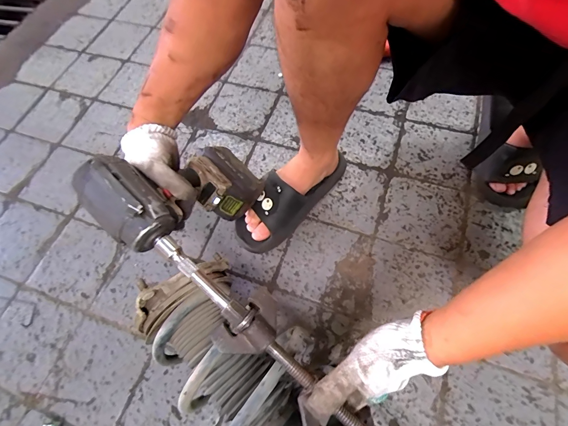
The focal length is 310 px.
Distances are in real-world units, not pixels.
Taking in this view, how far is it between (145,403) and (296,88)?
1.770 feet

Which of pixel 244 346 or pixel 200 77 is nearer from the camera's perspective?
pixel 244 346

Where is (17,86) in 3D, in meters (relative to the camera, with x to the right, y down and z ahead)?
(-0.757, -0.359, 0.874)

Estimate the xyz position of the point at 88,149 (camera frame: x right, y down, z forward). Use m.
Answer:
(-0.480, -0.155, 0.752)

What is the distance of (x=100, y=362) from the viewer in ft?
1.769

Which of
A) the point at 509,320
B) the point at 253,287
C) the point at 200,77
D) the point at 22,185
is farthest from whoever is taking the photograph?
the point at 22,185

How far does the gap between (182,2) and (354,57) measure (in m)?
0.221

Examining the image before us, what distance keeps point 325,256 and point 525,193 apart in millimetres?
399

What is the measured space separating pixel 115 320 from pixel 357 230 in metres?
0.481

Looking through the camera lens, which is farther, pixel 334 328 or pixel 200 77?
pixel 334 328

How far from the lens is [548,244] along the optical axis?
0.263m

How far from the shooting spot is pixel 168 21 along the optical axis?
1.215 feet

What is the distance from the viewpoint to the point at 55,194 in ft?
2.306

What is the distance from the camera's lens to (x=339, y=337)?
518 millimetres

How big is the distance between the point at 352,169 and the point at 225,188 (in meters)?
0.301

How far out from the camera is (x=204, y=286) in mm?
340

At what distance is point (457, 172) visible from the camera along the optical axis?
0.637 m

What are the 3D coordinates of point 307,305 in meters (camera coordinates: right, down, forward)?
(0.042, 0.164, 0.543)

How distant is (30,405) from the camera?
0.520 m

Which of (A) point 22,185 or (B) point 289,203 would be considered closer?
(B) point 289,203

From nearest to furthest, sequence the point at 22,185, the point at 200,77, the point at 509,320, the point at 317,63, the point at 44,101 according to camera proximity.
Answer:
1. the point at 509,320
2. the point at 317,63
3. the point at 200,77
4. the point at 22,185
5. the point at 44,101

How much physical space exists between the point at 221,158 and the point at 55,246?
429mm

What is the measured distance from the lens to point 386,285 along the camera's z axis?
54.6 centimetres
